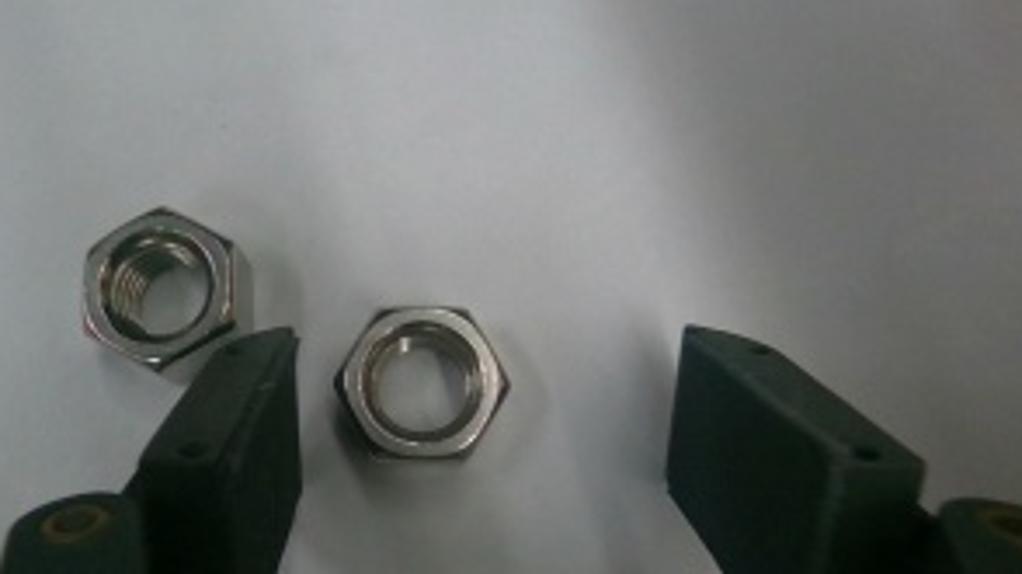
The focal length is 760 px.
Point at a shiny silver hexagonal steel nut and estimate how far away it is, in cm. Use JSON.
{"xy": [439, 328], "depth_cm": 10.0}
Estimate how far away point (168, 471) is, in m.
0.06
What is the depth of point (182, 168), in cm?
11.6
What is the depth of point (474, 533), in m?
0.11
